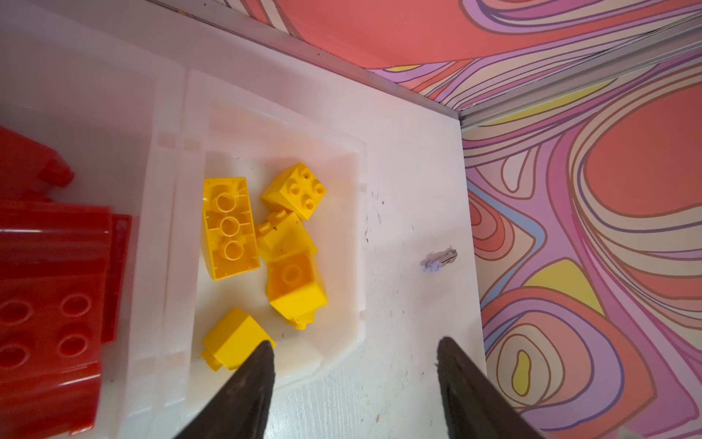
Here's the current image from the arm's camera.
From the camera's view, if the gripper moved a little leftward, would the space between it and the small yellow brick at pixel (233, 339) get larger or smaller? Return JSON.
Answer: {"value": "smaller"}
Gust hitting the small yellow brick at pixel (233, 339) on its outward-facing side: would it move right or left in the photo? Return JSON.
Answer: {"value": "right"}
